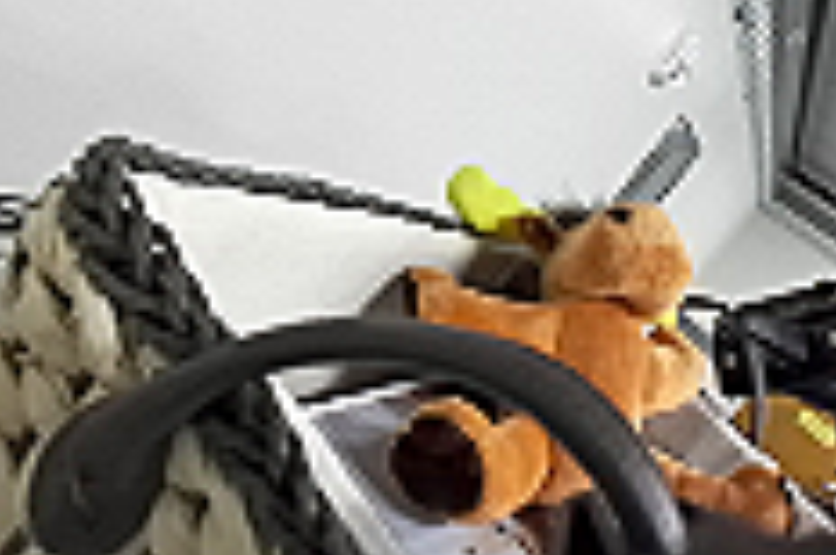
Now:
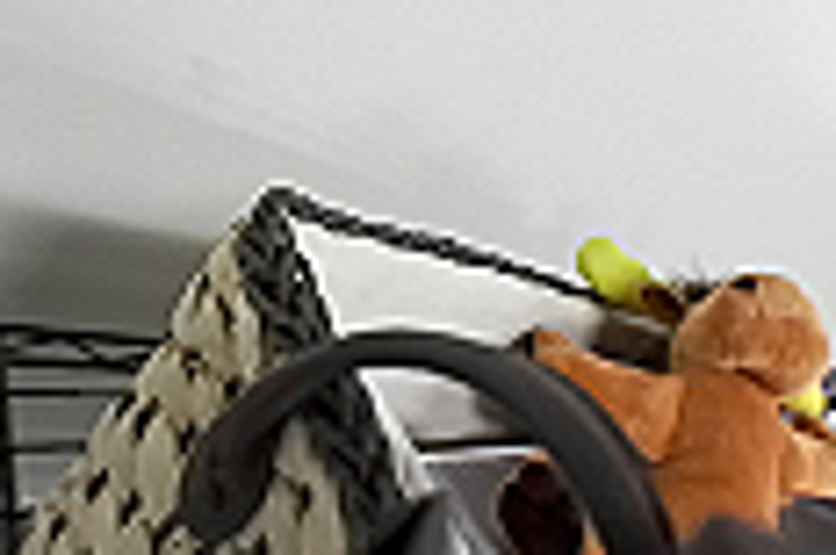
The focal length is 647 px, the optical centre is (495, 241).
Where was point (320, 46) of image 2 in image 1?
out of view
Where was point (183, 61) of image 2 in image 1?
out of view
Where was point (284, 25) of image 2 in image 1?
out of view
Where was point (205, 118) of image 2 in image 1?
out of view
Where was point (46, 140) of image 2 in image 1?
out of view
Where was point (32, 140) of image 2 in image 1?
out of view
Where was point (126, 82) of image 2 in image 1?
out of view
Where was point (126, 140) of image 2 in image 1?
out of view
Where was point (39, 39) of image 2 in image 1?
out of view
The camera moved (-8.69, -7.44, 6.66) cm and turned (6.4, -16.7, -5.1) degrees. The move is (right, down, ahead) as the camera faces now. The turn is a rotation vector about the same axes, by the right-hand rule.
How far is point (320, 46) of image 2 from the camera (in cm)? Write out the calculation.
Match in image 1: out of view, so can't triangulate
Depth ≈ 36.7 cm
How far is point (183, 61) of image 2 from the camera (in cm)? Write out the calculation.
Match in image 1: out of view, so can't triangulate
Depth ≈ 33.2 cm
